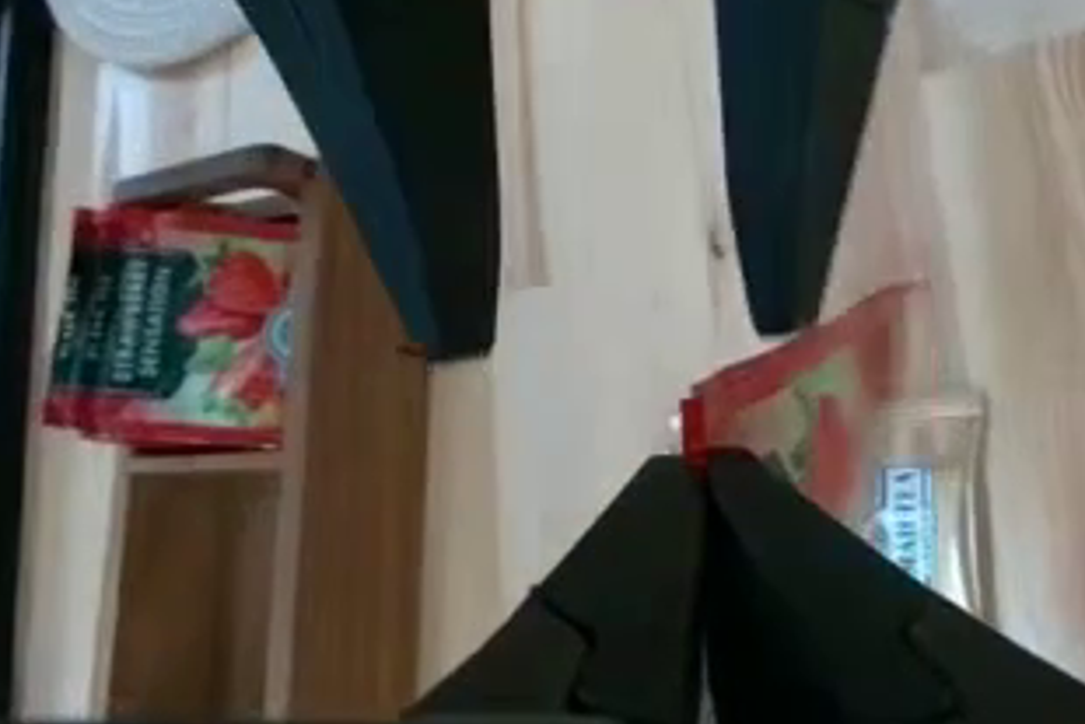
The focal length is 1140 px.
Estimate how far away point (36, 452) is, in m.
0.44
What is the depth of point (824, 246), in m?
0.12
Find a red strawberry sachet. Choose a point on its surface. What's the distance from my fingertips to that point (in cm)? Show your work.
Where the fingertips would meet: pixel (708, 514), depth ~ 11.0 cm
Red strawberry sachet: pixel (169, 355), depth ~ 31.1 cm
Forward = object depth - fingertip depth = 31.1 - 11.0 = 20.1 cm
Right of the fingertips ~ -12.9 cm
Down from the fingertips ~ -0.8 cm
Distance = sqrt(forward**2 + right**2 + down**2) = sqrt(20.1**2 + (-12.9)**2 + (-0.8)**2) = 23.9 cm
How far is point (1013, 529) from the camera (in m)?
0.24
